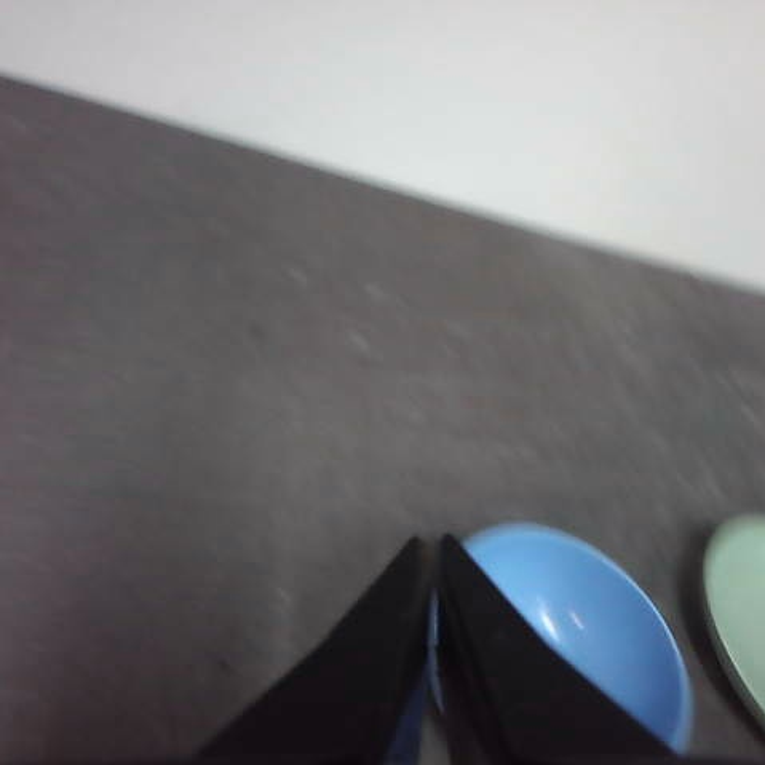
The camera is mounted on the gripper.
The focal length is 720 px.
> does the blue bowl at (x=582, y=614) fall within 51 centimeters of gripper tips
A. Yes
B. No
A
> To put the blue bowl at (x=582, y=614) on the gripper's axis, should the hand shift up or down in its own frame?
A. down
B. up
A
